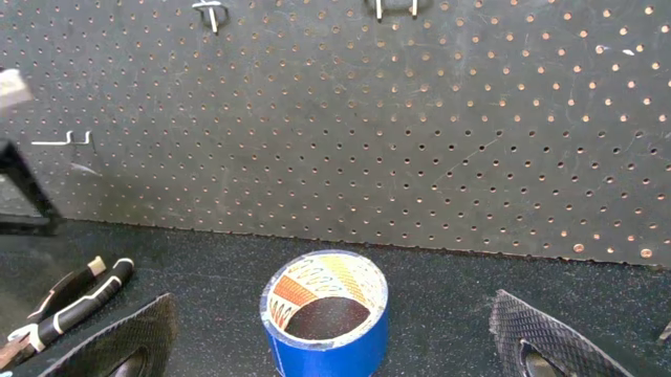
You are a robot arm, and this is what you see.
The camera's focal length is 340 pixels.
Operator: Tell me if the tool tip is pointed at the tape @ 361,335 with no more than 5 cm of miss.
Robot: nope
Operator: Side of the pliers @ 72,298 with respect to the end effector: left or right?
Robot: left
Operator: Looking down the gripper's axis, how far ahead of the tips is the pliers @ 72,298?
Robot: about 15.7 cm
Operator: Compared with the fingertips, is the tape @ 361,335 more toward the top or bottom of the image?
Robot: bottom
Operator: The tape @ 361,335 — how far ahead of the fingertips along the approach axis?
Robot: about 6.8 cm
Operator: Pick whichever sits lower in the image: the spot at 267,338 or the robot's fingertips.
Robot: the spot at 267,338
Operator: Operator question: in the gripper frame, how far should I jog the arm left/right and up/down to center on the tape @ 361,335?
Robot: 1.5 cm to the right; 10.1 cm down
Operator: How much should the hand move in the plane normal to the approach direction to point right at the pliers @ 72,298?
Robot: 25.0 cm to the left; 16.8 cm down
